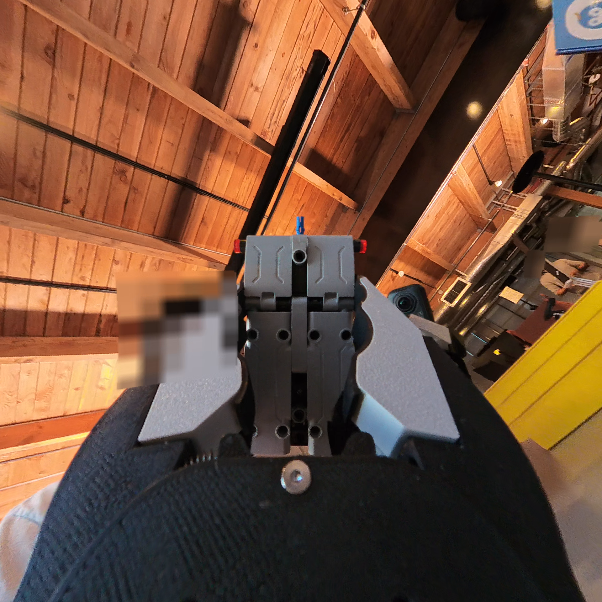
(1) What distance is the spot at <43, 19> from the camera at?
(A) 1.48 meters
(B) 2.16 meters
Solution: (A) 1.48 meters
(2) distance camera the spot at <183, 229>
(A) 2.57 meters
(B) 12.10 meters
(C) 5.58 meters
Solution: (A) 2.57 meters
(3) How far away does the spot at <433, 57> sit from the point where this was shot?
(A) 4.07 meters
(B) 2.90 meters
Solution: (B) 2.90 meters
(4) farther from camera: the spot at <261, 98> than the spot at <373, 222>?
(A) Yes
(B) No
Solution: (B) No
(5) Please report the distance between the lens and the spot at <176, 25>.
(A) 1.76 meters
(B) 0.86 meters
Solution: (A) 1.76 meters
